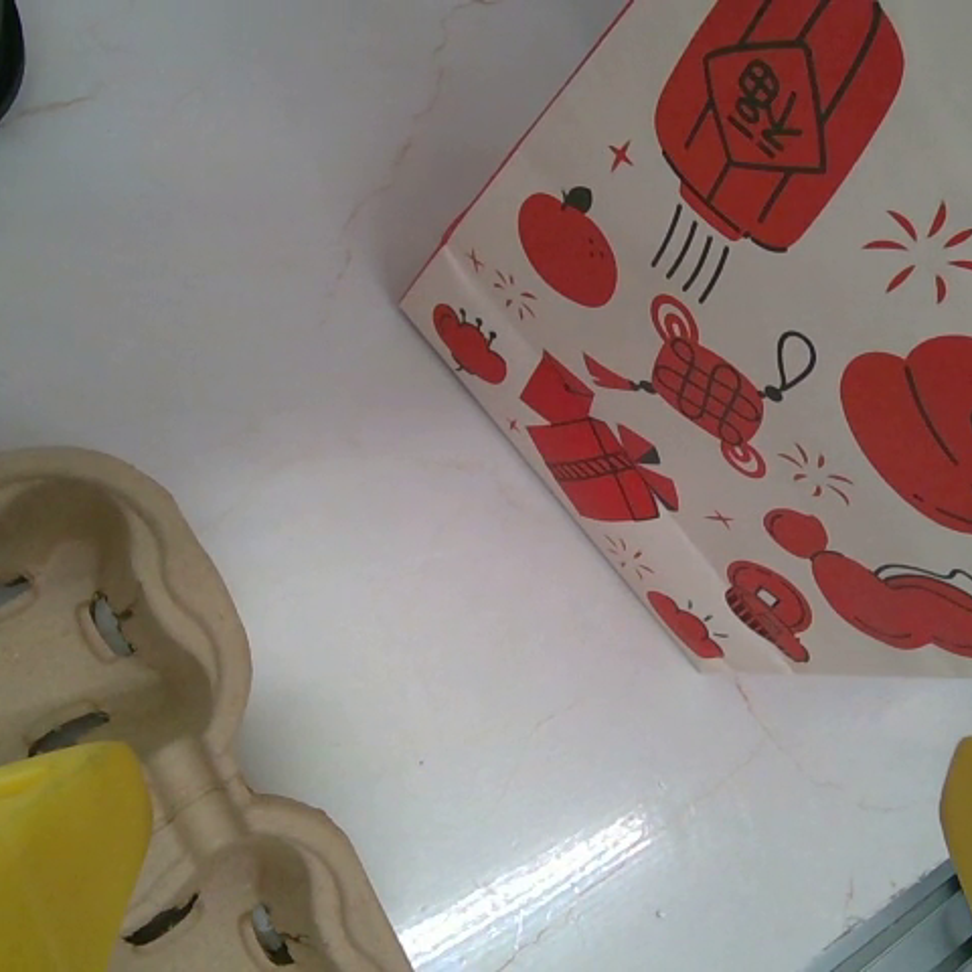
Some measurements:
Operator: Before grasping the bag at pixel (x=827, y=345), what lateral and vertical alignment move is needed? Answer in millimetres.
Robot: 66 to the right; 22 up
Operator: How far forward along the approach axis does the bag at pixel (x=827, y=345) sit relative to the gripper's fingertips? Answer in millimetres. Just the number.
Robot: 109
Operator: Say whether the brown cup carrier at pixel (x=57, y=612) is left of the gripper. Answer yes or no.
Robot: Yes.
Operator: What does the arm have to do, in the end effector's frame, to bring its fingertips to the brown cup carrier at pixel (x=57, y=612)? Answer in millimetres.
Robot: 145 to the left; 66 down; 128 forward
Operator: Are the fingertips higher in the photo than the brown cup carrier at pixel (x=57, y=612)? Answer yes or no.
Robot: No.
